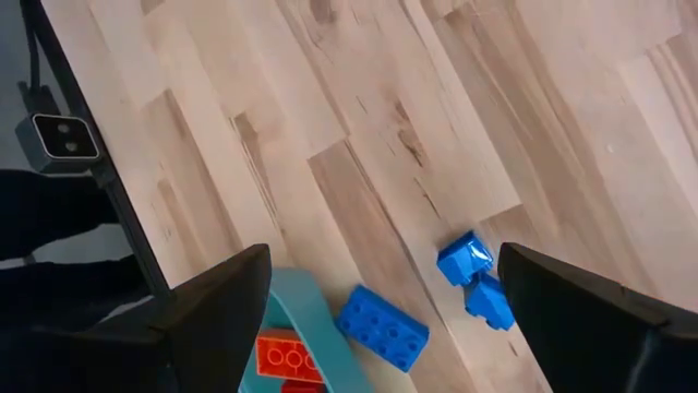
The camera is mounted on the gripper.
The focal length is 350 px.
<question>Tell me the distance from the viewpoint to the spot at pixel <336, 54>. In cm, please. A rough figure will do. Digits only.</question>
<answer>28</answer>
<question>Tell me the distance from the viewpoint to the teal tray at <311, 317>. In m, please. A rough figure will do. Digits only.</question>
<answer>0.25</answer>
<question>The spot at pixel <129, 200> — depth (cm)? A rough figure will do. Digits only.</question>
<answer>35</answer>
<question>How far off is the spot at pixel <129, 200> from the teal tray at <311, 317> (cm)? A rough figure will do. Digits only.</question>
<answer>24</answer>
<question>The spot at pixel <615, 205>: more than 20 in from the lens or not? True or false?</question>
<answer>False</answer>
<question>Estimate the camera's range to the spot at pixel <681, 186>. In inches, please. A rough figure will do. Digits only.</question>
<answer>9</answer>
